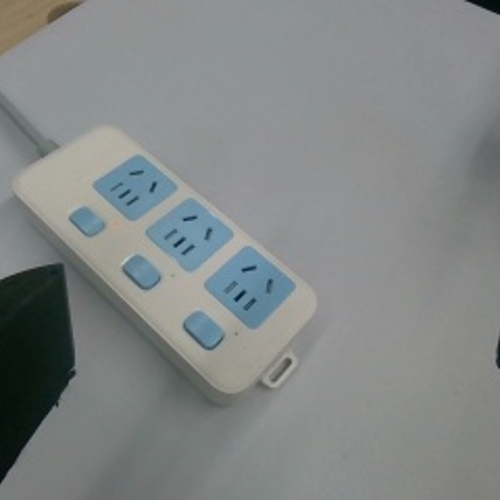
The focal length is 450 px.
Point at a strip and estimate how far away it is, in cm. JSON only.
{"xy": [167, 259], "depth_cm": 22.5}
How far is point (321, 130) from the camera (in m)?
0.33
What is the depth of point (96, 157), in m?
0.25
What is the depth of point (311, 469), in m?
0.21
